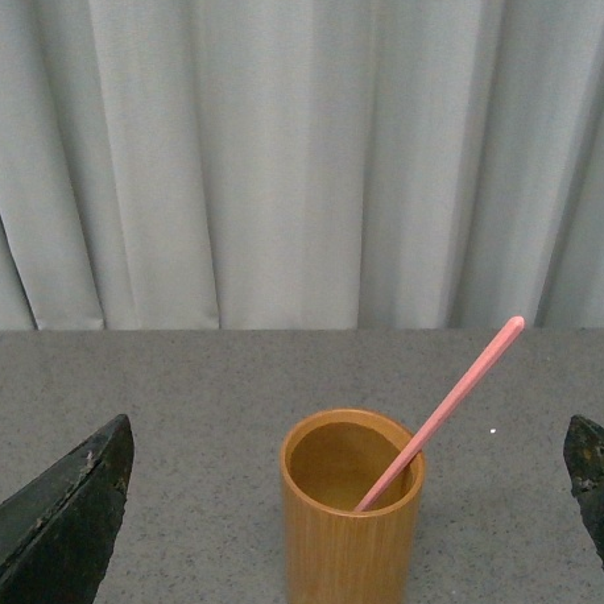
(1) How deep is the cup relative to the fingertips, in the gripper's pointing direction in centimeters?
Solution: Approx. 10.4 centimeters
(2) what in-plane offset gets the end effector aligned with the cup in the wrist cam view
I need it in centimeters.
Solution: Right: 1.9 centimeters and down: 18.8 centimeters
